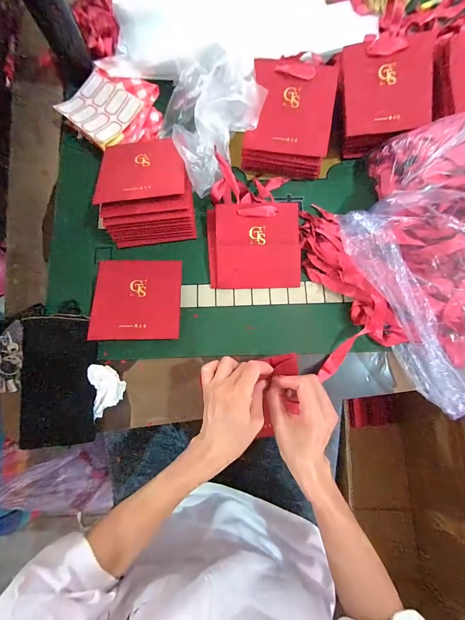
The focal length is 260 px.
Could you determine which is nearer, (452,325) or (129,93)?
(452,325)

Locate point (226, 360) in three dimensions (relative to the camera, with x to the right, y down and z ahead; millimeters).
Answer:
(-8, 66, 339)

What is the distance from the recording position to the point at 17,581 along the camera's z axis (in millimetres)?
257

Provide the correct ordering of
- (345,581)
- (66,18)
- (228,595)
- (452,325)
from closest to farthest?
1. (228,595)
2. (345,581)
3. (452,325)
4. (66,18)

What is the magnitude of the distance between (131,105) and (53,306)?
15.23 inches

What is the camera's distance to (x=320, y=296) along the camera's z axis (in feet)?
1.471

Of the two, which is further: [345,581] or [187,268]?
[187,268]

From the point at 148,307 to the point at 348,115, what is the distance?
47.4 cm

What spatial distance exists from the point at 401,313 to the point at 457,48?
46.3 cm

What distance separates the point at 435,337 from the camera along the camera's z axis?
0.365 metres

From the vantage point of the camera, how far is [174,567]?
0.338 m

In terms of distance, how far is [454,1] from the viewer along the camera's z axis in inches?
22.26

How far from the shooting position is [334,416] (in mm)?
322

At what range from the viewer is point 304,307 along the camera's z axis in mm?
447

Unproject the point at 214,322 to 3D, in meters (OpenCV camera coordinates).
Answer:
(-0.030, 0.021, 0.439)

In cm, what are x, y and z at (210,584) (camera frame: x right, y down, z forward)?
(-2.4, 30.0, 28.7)

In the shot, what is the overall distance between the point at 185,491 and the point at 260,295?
0.296m

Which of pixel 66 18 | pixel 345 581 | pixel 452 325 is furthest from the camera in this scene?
pixel 66 18

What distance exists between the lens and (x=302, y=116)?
1.420 ft

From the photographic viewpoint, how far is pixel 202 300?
0.448 metres

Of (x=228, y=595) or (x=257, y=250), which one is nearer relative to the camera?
(x=228, y=595)

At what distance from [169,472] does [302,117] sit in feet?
1.839

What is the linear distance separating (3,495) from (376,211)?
0.900 m
